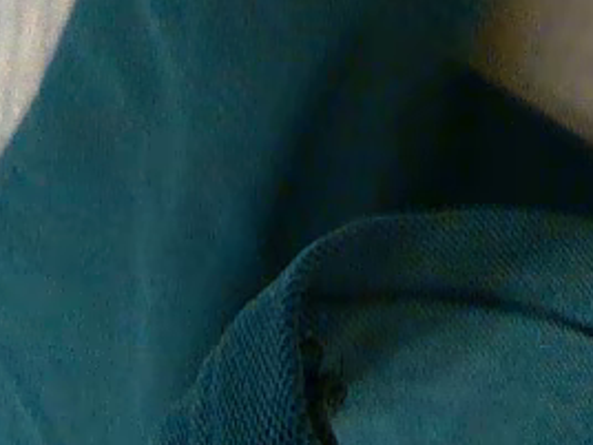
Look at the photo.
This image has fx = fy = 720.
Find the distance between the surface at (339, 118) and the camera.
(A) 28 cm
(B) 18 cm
(B) 18 cm
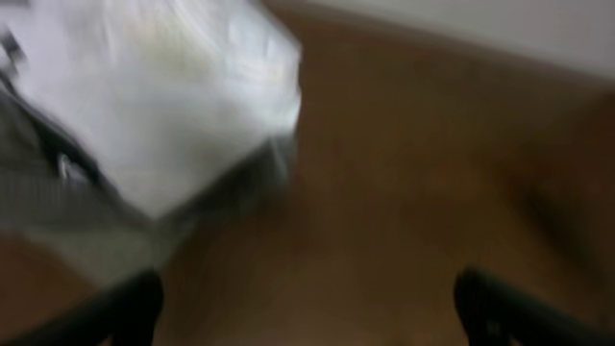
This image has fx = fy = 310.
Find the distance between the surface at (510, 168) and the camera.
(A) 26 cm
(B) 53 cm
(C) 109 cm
(B) 53 cm
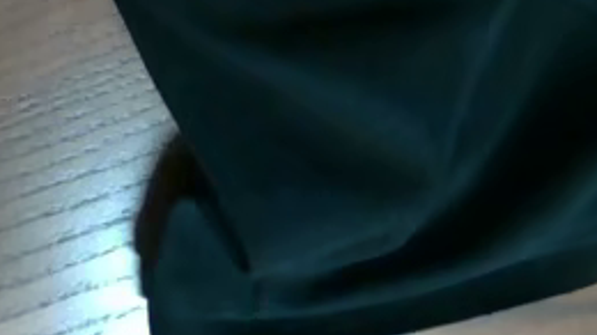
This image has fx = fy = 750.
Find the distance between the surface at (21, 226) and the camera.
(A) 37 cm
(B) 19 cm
(B) 19 cm
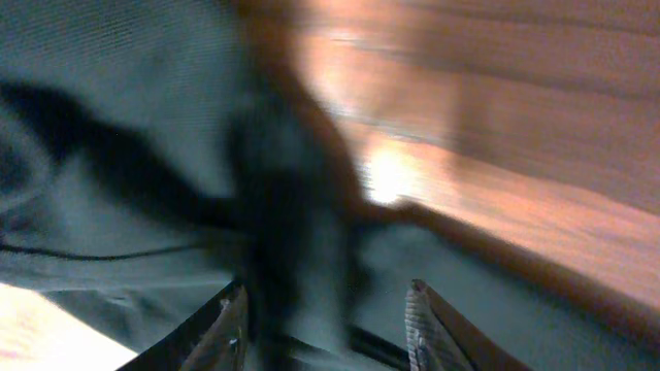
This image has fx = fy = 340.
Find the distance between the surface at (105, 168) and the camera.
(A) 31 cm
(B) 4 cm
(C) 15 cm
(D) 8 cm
(C) 15 cm
